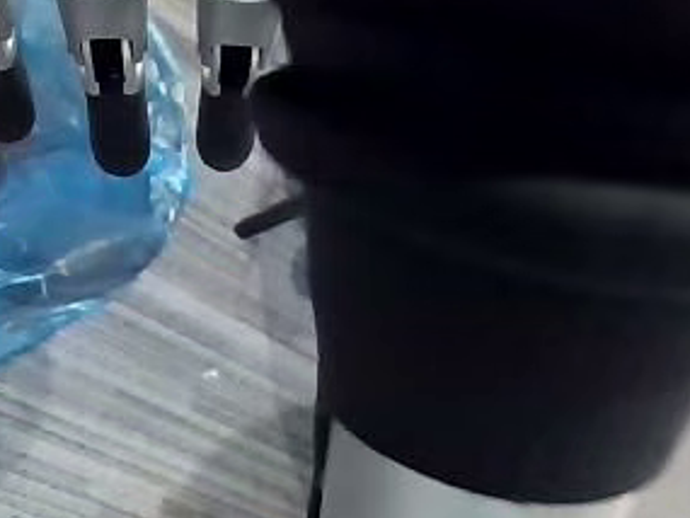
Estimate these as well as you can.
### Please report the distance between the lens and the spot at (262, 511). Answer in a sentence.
I'd estimate 73.5 cm.

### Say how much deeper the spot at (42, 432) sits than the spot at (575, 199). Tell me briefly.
56.4 cm.

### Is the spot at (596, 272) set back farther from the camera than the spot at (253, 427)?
No.

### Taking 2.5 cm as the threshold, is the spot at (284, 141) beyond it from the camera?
Yes.

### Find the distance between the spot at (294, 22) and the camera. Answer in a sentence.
It's 5.8 cm away.

